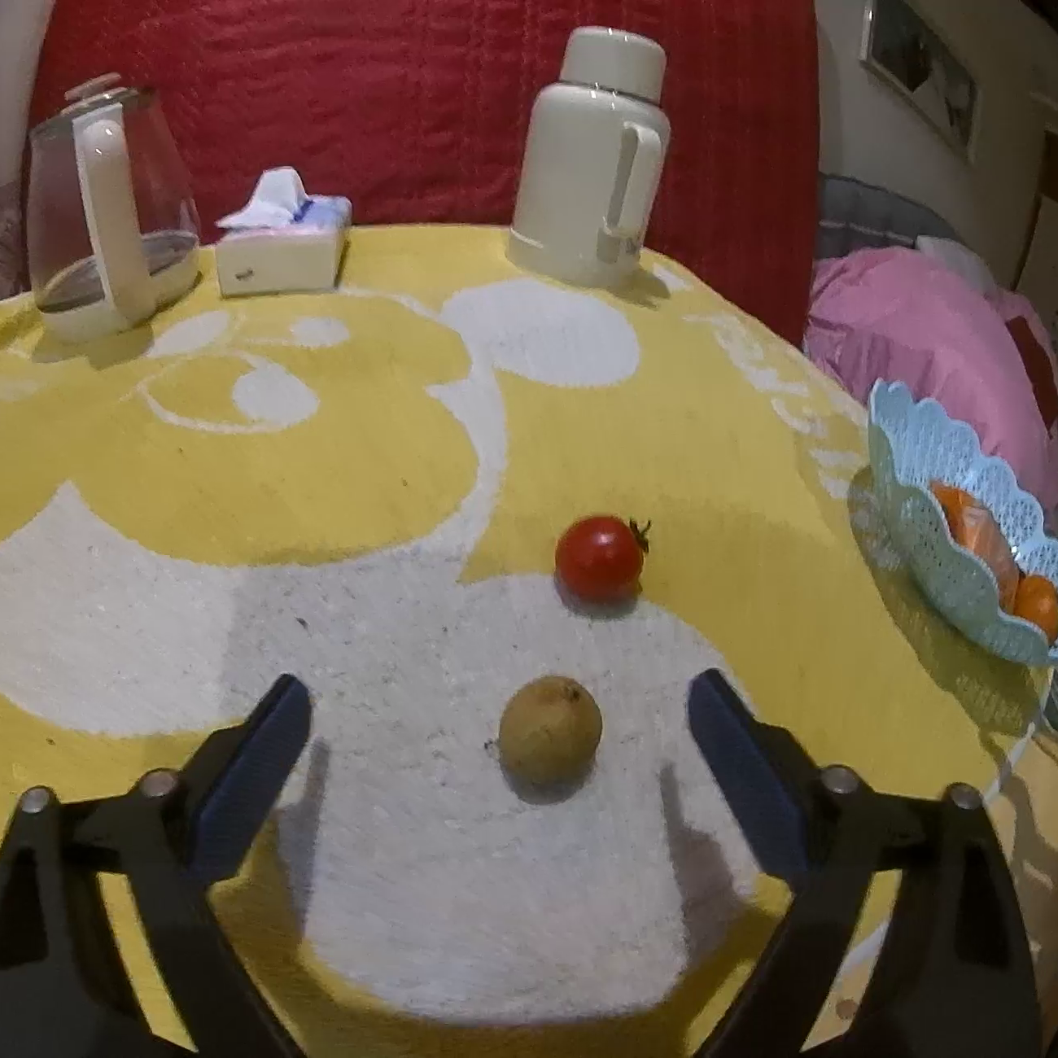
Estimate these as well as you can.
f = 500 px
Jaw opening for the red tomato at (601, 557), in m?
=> 0.031 m
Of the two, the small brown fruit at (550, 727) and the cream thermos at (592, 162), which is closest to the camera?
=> The small brown fruit
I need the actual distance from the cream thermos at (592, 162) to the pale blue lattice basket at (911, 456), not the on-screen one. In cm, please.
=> 32.9 cm
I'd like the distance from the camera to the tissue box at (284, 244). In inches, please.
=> 11.6 in
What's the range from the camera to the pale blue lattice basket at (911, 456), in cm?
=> 25.9 cm
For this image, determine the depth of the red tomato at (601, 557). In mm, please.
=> 160 mm
